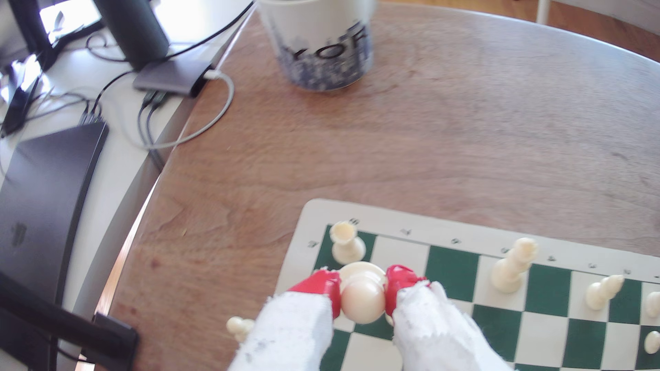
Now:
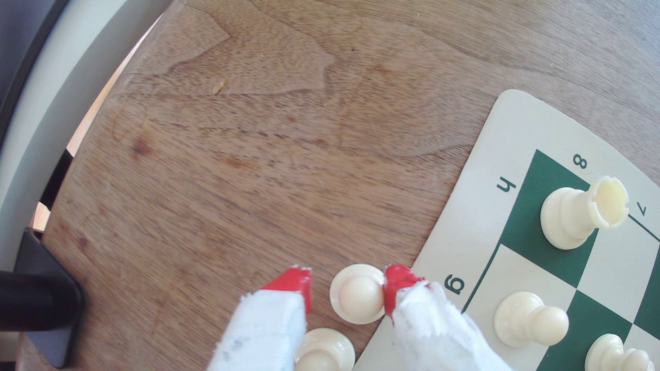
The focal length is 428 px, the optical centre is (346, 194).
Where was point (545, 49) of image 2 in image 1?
[330, 172]
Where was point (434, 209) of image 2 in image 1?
[280, 262]
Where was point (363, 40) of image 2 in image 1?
[241, 198]
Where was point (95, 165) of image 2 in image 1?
[134, 275]
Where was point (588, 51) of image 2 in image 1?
[359, 161]
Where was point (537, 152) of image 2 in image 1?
[328, 225]
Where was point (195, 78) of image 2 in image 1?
[173, 230]
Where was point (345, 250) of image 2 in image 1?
[248, 287]
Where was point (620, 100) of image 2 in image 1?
[382, 180]
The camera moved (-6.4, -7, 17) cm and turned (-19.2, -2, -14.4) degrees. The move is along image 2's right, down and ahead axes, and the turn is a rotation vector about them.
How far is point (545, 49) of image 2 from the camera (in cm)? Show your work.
In image 1: (330, 172)
Lens distortion: too large to triangulate
Depth ≈ 14.6 cm
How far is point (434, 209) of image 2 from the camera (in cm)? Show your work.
In image 1: (280, 262)
Lens distortion: small
Without the rotation = (280, 262) rotated by (19.2, 2, 14.4) degrees = (298, 102)
Disparity in x = 298 − 434 = -136 px
Pixels from centre = 298 − 346 = -48 px
Depth = (focal length × move right − pixels from centre × move ahead) ÷ disparity = (428 × (-6.4) − (-48) × 17) ÷ (-136) = (-2739.2 − (-816)) ÷ (-136) = -1923.2 ÷ (-136) = 14.1 cm
